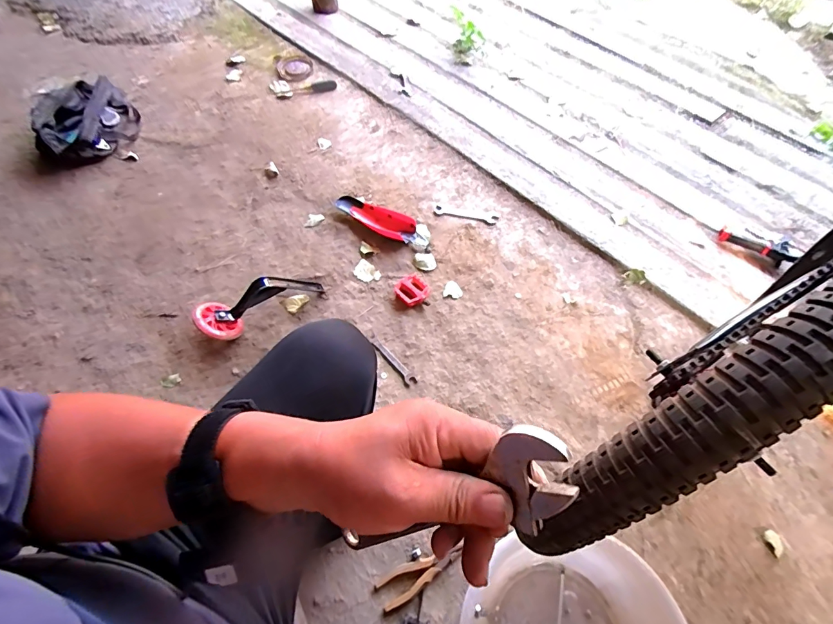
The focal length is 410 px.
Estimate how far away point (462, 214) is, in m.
1.179
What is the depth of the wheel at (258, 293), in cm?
95.9
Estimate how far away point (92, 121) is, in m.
1.236
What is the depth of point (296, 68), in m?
1.519
